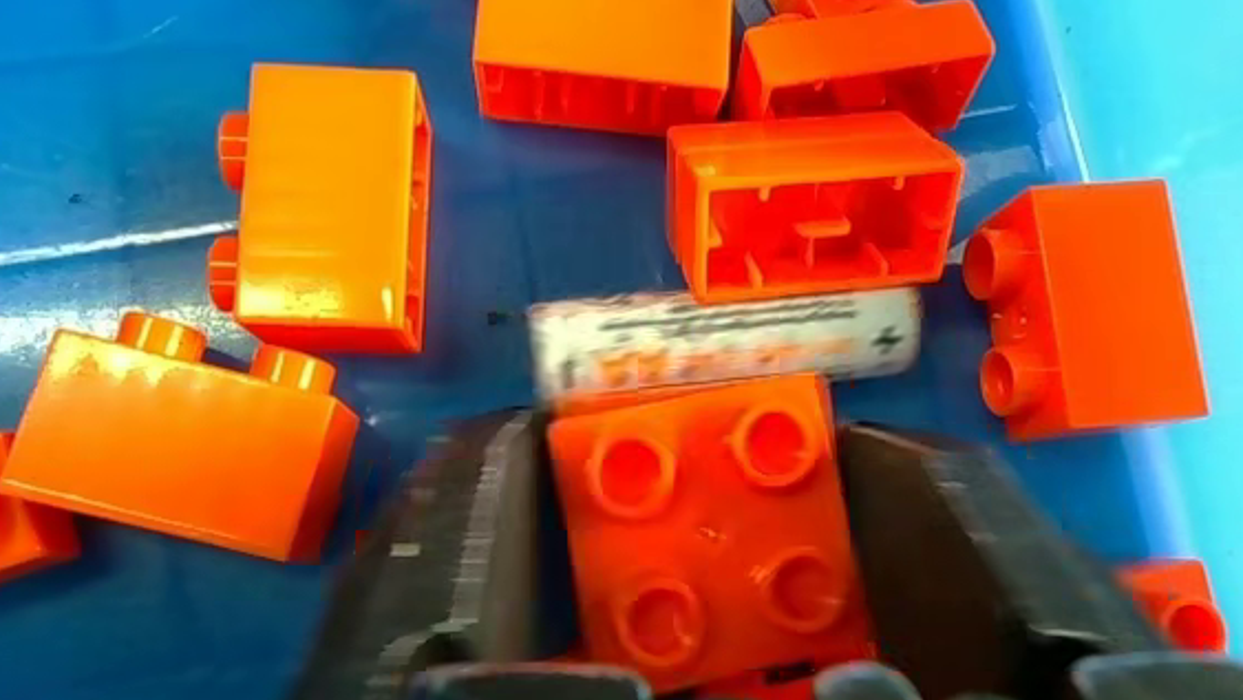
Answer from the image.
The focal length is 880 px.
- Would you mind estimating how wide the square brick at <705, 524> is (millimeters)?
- 32 mm
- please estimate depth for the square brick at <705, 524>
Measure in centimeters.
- 9.7 cm
